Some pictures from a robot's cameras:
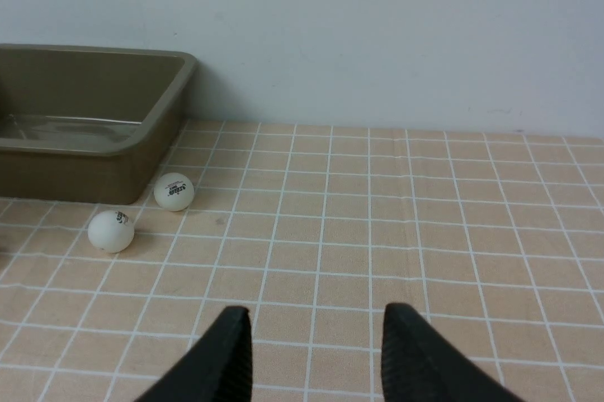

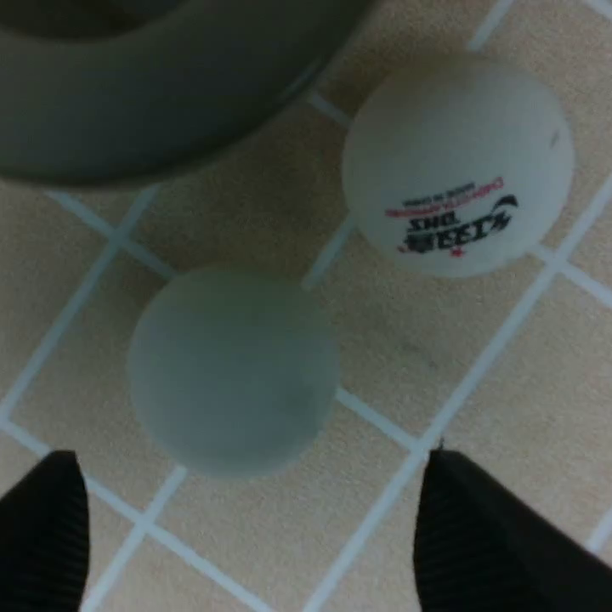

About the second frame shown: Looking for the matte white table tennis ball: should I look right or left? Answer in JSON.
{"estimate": "right"}
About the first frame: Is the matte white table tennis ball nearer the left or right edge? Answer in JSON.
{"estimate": "left"}
